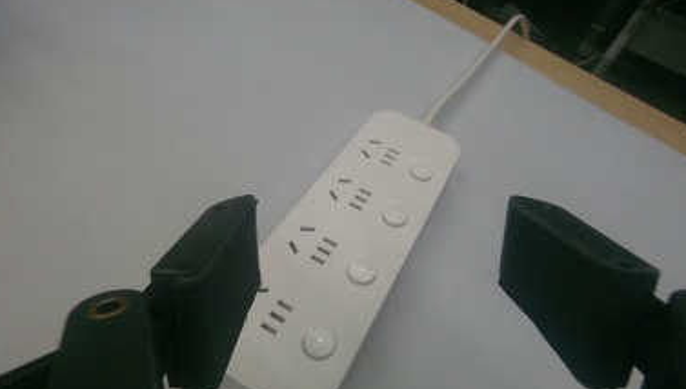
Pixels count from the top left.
From the camera's point of view, is the spot at pixel column 383, row 259 more than 8.7 cm away?
[A] Yes
[B] No
A
Guess how far the spot at pixel column 17, row 151 is from the lens.
[A] 115.1 cm
[B] 25.2 cm
[C] 53.9 cm
B
Is the spot at pixel column 215, row 162 at a shallower depth than the spot at pixel column 423, row 289?
[A] No
[B] Yes
A
Estimate the real-world distance between the spot at pixel column 159, row 146 and the spot at pixel column 383, row 259.
[A] 8.7 cm
[B] 35.8 cm
[C] 17.7 cm
C
Who's closer to the camera, the spot at pixel column 501, row 149 or the spot at pixel column 159, row 146?
[A] the spot at pixel column 501, row 149
[B] the spot at pixel column 159, row 146
B
For this image, is the spot at pixel column 339, row 202 less than 40 cm away from the camera?
[A] Yes
[B] No
A
what is distance between the spot at pixel column 501, row 149 and the spot at pixel column 215, row 162
[A] 47.7 cm
[B] 22.6 cm
[C] 5.1 cm
[D] 10.7 cm
B
Checking: how far is the spot at pixel column 339, row 202 from the spot at pixel column 423, row 289?
[A] 7.2 cm
[B] 3.8 cm
A
